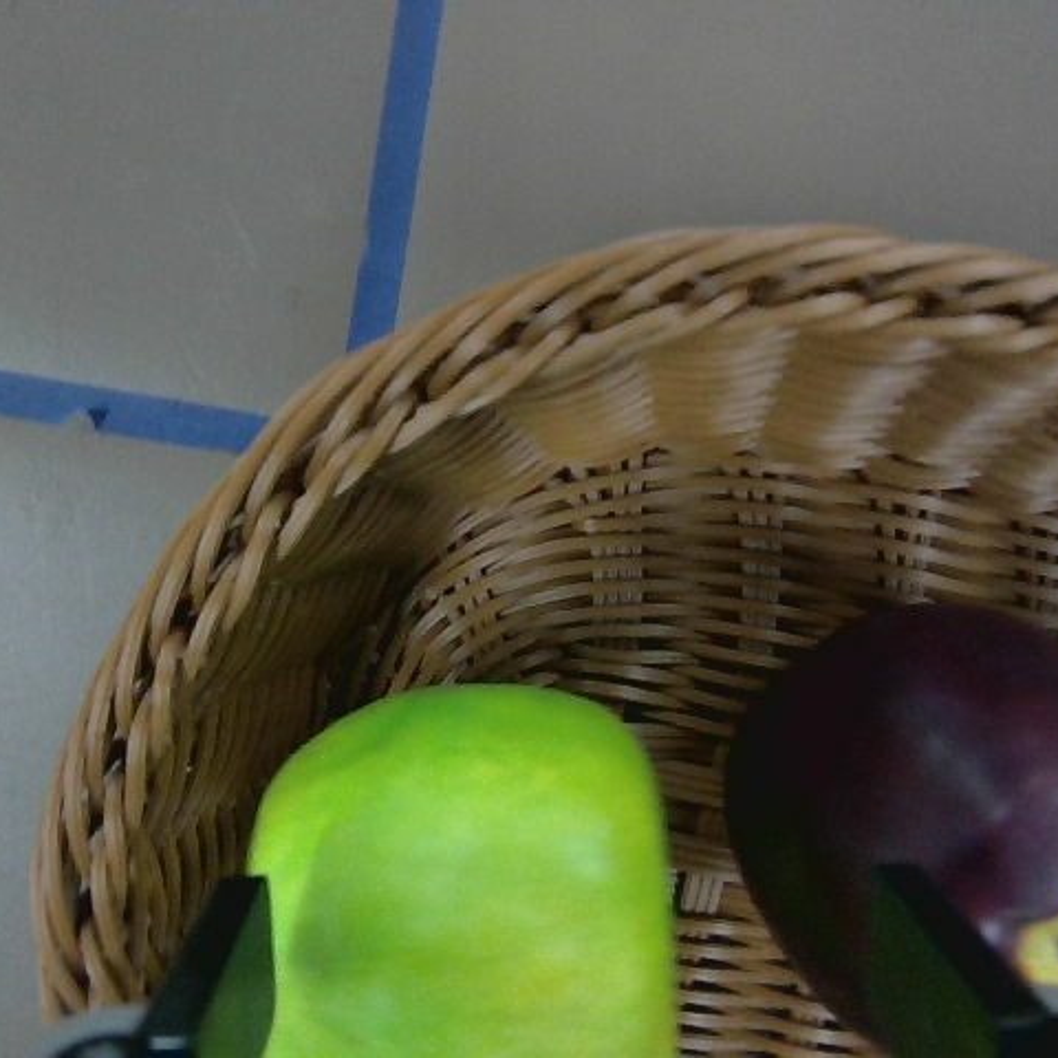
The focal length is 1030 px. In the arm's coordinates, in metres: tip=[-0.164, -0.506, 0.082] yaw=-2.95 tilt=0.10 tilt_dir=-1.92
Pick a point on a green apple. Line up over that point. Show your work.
Green apple: at (461, 849)
Where the gripper would land: (562, 896)
Offset right in the image ≈ -0.016 m
Offset up in the image ≈ 0.008 m
Image right, in the arm's axes = (cos(yaw), sin(yaw)) = (cos(-2.95), sin(-2.95)) = (-0.982, -0.190)
Image up, in the arm's axes = (-sin(yaw), cos(yaw)) = (0.190, -0.982)
Move = offset right × image right + offset up × image up = -0.016 × (-0.982, -0.190) + 0.008 × (0.190, -0.982) = (0.017, -0.005) m
Target = tip + move = (-0.164, -0.506) + (0.017, -0.005) = (-0.147, -0.511) m
Distance to move = √(0.017² + (-0.005)²) = 0.018 m
Lined up already (within 0.02 m)? 0.018 < 0.02, so yes
